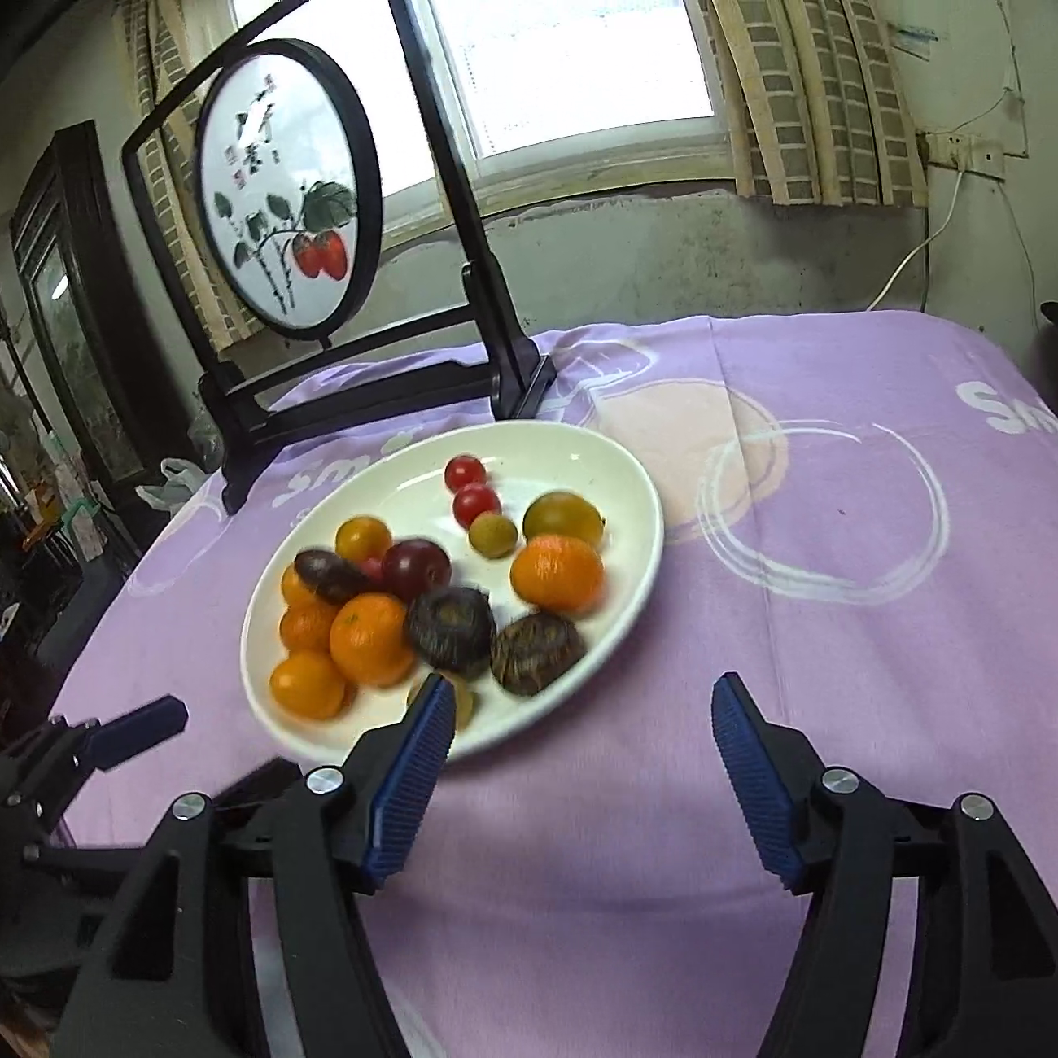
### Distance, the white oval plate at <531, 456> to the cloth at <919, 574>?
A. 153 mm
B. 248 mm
B.

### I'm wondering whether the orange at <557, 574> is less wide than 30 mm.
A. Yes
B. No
B.

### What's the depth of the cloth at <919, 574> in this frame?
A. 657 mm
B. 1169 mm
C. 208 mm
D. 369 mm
C.

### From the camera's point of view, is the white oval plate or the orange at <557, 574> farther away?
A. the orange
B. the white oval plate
B.

